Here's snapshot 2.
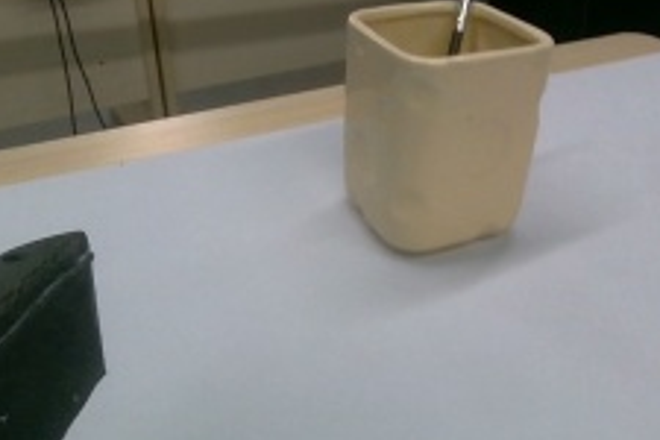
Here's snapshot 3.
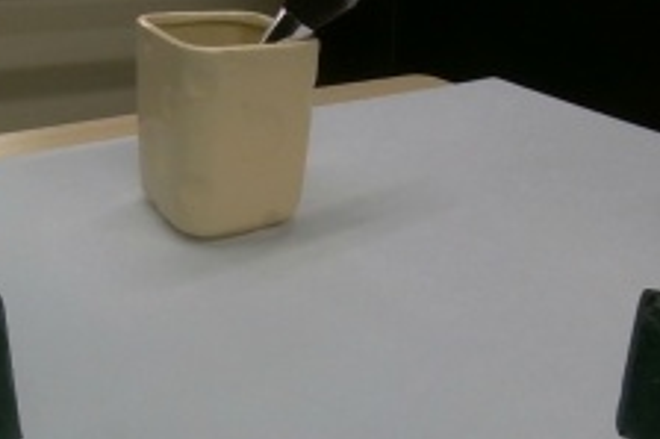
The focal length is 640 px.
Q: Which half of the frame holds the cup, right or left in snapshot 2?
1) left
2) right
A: 2)
